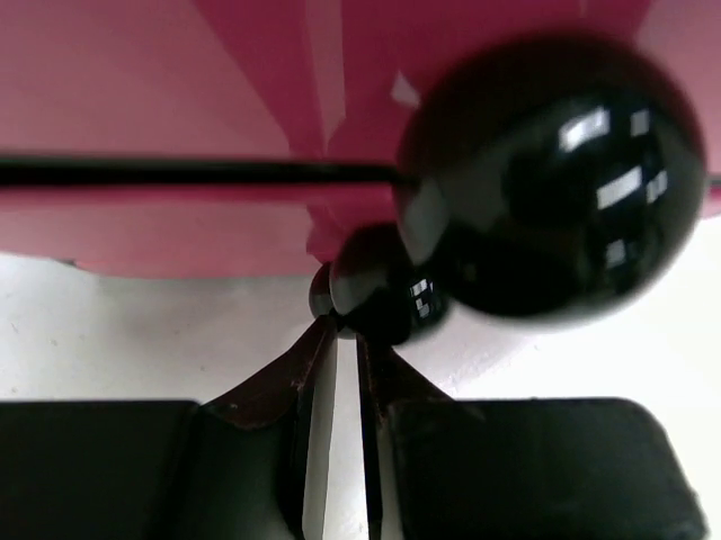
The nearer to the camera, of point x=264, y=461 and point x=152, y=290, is point x=264, y=461.
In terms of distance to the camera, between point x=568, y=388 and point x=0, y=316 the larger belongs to point x=568, y=388.
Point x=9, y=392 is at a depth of 16.2 cm.
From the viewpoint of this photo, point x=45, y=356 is 16.6 cm away.
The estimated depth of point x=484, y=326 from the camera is 20.5 cm.
